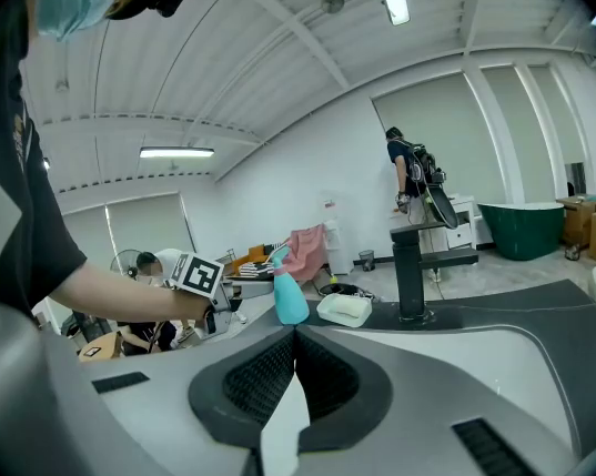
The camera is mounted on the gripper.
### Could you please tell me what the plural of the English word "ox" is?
The plural of "ox" is "oxen".

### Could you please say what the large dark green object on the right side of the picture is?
It is a dark green bathtub with a pale rim.

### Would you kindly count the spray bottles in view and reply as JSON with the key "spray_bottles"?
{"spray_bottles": 1}

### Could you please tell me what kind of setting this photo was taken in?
An indoor workshop-like room

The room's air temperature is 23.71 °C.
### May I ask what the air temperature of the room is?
23.71 °C

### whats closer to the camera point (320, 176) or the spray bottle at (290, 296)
spray bottle at (290, 296)

